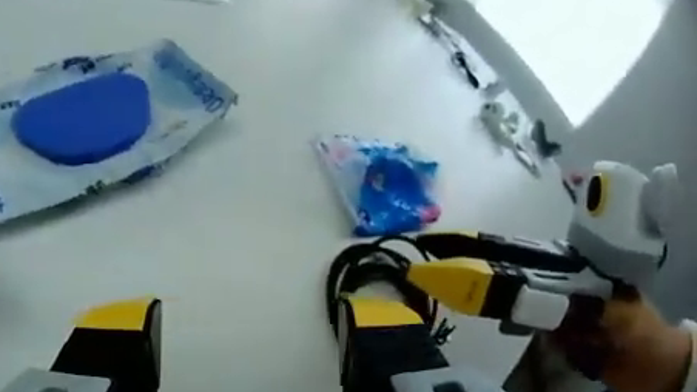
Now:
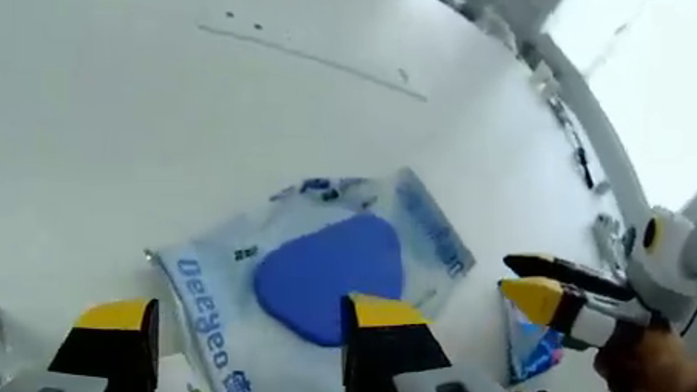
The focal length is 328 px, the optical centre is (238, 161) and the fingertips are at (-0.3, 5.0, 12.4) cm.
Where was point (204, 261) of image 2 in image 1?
out of view
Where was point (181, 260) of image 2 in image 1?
out of view
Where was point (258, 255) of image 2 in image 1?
[19, 105]
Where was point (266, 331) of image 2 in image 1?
[19, 155]
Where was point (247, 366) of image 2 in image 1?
out of view
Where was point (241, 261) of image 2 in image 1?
[5, 110]
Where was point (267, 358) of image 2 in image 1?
[17, 173]
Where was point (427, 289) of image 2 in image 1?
[177, 121]
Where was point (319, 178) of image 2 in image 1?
[80, 56]
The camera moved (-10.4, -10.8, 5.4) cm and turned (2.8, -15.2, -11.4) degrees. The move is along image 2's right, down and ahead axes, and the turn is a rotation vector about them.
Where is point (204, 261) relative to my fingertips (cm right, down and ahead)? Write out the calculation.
In image 1: out of view, so can't triangulate
Estimated depth ≈ 16.5 cm
Right of the camera ≈ -1.8 cm
Down from the camera ≈ 5.2 cm
From the fingertips = (right, down, depth) − fingertips = (-1.8, 5.2, 16.5) − (-0.3, 5.0, 12.4) = (-1.5, 0.2, 4.1) cm
If I closed now, would that point be between the fingertips? no
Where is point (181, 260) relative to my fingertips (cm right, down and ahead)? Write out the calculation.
In image 1: out of view, so can't triangulate
Estimated depth ≈ 15.3 cm
Right of the camera ≈ -2.8 cm
Down from the camera ≈ 4.8 cm
From the fingertips = (right, down, depth) − fingertips = (-2.8, 4.8, 15.3) − (-0.3, 5.0, 12.4) = (-2.5, -0.2, 2.9) cm
If I closed now, would that point be between the fingertips? no
